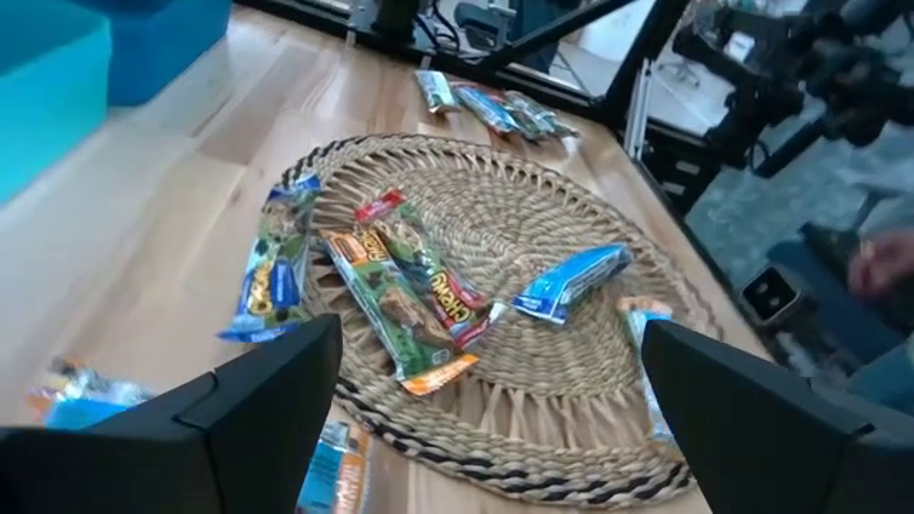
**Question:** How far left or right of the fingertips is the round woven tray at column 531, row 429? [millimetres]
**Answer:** Right: 27 millimetres.

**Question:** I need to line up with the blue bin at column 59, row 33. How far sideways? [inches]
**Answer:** Left: 10.9 inches.

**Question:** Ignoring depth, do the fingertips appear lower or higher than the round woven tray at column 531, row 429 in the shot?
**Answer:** Higher.

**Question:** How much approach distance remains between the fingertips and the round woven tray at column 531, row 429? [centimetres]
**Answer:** About 10.2 centimetres.

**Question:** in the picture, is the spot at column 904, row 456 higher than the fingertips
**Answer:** No.

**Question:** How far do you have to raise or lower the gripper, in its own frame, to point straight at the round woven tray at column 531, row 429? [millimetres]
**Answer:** Down: 111 millimetres.

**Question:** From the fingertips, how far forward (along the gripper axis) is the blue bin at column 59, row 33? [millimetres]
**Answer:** About 238 millimetres.

